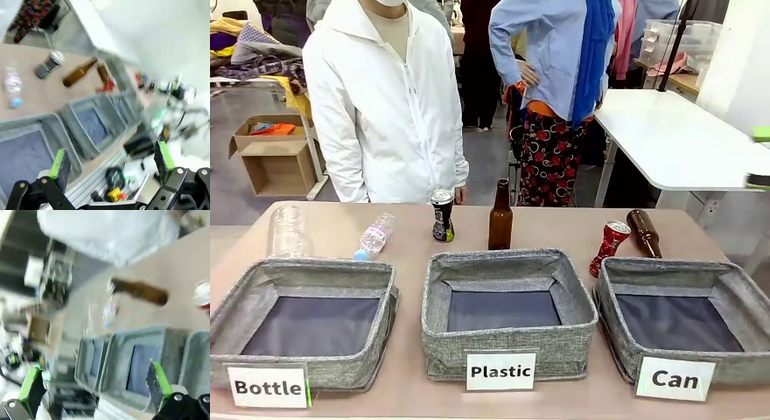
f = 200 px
Please tell me the depth of the Can basket located at (202, 339) as seen from the camera. Report lengths in meters. Use a full sentence.
Answer: Along the camera's viewing axis, the Can basket located at (202, 339) is 0.397 m out.
Is pixel (47, 247) nearer to the camera than pixel (124, 355), or the other way round? Use a full sentence.
Answer: Depth-wise, of pixel (124, 355) and pixel (47, 247), the nearer is pixel (124, 355).
What is the direct line distance between the Can basket located at (202, 339) and pixel (124, 355) (meters)? Use a full sentence.
Answer: Taking depth into account, the Can basket located at (202, 339) and pixel (124, 355) are 0.340 m apart.
Of pixel (78, 393) and pixel (94, 389), which lies nearer to the camera? Use a full sentence.
Answer: Of pixel (78, 393) and pixel (94, 389), the camera is closer to pixel (94, 389).
which is deeper pixel (72, 409) or pixel (127, 374)
Use a full sentence.
Answer: Comparing pixel (72, 409) with pixel (127, 374), the object at greater depth is pixel (72, 409).
How far is pixel (140, 268) from me, looking through this camera (meters)? Use a full sentence.
Answer: The distance from the camera to pixel (140, 268) comes out to 0.781 m.
Give the 3D distance separating pixel (78, 393) and pixel (72, 409). Report lengths in meters. Use a full sentence.
Answer: The straight-line distance between pixel (78, 393) and pixel (72, 409) is 0.242 m.
